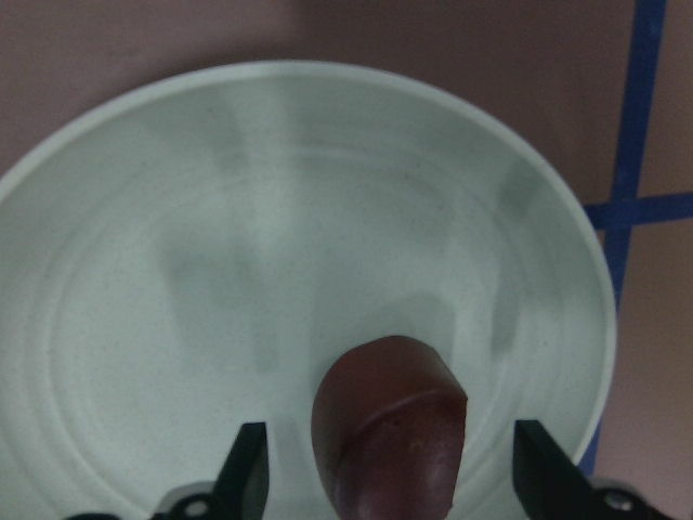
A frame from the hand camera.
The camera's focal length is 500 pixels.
Camera distance of pixel <671, 450>? [centimeters] Number only.
21.9
Next, the distance between pixel <22, 155> and pixel <290, 26>. [centimeters] Number only.
8.0
What's the distance to the spot @ <390, 428> from the camera position? [centimeters] Number only.
13.8
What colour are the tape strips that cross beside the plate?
Blue
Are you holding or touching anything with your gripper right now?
No, the fingers are open on either side of the reddish object, with a gap between them and it.
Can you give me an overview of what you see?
A pale round plate sits on a brownish surface, with a dark reddish, rounded object near its lower edge. Strips of tape cross on the surface to the right of the plate. The two black fingers of the gripper are visible at the bottom.
please estimate depth for pixel <200, 389>
[centimeters] Number only.
16.5
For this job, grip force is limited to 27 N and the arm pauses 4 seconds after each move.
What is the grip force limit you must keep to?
27 N
